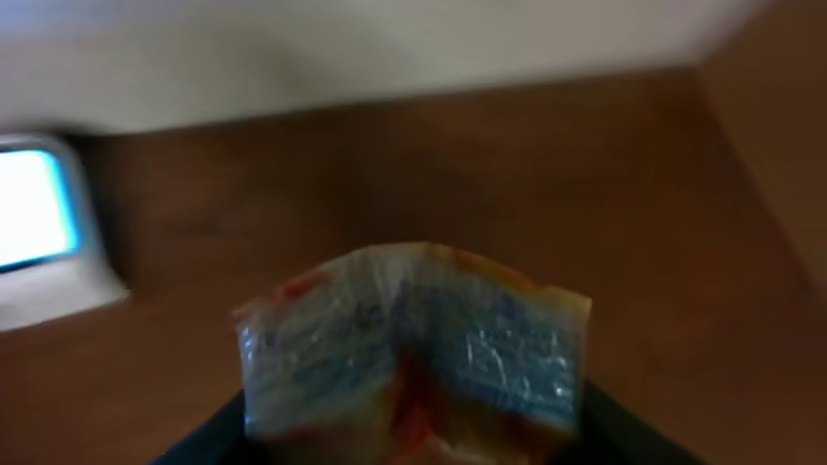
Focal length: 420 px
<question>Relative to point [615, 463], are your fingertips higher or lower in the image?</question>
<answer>higher</answer>
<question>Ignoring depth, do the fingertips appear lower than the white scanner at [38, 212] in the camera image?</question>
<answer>yes</answer>
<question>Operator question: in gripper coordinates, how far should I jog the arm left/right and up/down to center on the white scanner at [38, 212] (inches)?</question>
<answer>left 10.3; down 1.5</answer>
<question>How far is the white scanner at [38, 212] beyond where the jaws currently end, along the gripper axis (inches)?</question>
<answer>7.7</answer>
